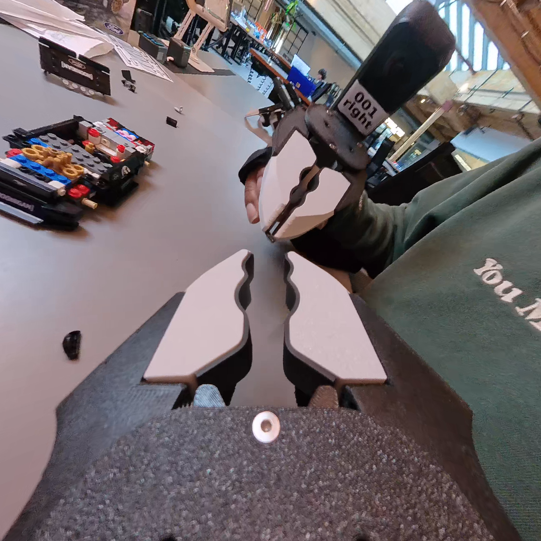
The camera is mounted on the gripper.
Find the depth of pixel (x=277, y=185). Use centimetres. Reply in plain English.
Measured from the camera, pixel (x=277, y=185) is 15.4 centimetres away.

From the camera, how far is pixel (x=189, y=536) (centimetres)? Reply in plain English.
The estimated depth of pixel (x=189, y=536) from the camera is 3.6 centimetres.

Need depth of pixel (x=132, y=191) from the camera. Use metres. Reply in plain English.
From the lens, pixel (x=132, y=191) is about 0.227 metres away.

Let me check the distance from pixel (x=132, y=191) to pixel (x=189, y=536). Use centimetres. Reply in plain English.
Pixel (x=132, y=191) and pixel (x=189, y=536) sit about 25.9 centimetres from each other.

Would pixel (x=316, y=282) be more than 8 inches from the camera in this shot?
No

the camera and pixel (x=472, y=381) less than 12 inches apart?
Yes

